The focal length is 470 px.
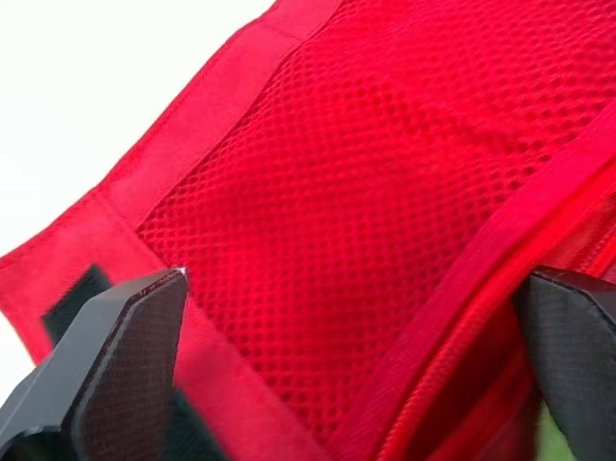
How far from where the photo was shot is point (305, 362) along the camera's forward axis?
0.10 metres

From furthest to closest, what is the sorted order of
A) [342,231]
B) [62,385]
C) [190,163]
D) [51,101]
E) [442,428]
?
[51,101]
[190,163]
[342,231]
[442,428]
[62,385]

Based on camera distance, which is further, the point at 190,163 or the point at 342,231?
the point at 190,163

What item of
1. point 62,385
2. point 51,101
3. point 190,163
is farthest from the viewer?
point 51,101

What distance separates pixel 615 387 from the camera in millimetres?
66

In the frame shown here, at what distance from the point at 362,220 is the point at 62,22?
205mm

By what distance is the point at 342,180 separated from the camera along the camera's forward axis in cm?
11.7

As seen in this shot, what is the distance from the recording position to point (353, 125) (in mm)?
122

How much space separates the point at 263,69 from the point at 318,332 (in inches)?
3.48

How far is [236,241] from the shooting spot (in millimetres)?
119

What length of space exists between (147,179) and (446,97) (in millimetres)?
90

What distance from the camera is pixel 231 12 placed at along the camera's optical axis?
18.5 cm

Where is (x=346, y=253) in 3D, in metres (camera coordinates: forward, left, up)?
(0.106, -0.009, -0.005)

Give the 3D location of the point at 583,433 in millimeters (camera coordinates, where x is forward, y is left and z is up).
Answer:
(73, -44, -32)

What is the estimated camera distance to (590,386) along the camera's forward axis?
0.07 metres

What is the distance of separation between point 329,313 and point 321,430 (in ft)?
0.08

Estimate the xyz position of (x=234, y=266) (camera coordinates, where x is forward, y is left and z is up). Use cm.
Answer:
(11.6, 1.8, -0.9)

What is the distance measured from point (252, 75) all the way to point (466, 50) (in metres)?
0.07

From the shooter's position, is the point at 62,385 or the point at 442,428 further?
the point at 442,428

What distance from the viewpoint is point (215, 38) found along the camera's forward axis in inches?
7.07

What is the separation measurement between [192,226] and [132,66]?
9.8 centimetres

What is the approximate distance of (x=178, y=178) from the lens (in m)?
0.14

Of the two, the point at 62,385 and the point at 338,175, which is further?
the point at 338,175
